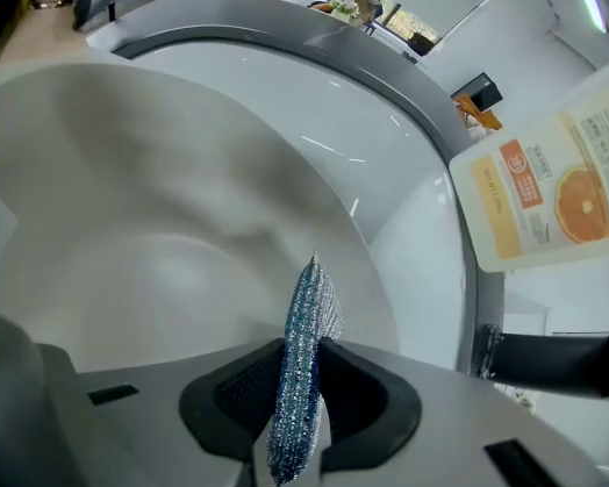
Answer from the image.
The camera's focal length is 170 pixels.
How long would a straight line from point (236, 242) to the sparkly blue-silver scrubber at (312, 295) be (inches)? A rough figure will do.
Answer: around 3 inches
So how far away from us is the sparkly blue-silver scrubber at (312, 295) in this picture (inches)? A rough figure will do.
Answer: around 4 inches
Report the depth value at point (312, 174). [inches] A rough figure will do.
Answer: around 6 inches
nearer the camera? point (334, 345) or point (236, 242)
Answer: point (334, 345)
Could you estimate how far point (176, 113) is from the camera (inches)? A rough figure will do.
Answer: around 3 inches
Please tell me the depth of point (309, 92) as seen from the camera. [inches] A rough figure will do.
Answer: around 5 inches
